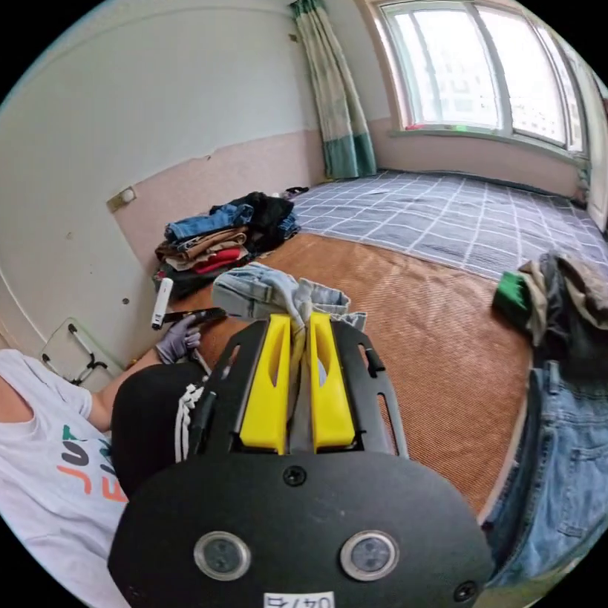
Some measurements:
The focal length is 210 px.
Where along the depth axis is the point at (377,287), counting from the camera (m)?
about 0.66 m
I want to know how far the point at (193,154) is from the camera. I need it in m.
about 1.38 m
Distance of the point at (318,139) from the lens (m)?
about 2.02 m
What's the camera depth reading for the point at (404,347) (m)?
about 0.48 m
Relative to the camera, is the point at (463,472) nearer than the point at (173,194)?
yes
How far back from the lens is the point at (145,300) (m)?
about 1.57 m
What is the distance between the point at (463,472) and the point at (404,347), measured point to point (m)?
about 0.32 m
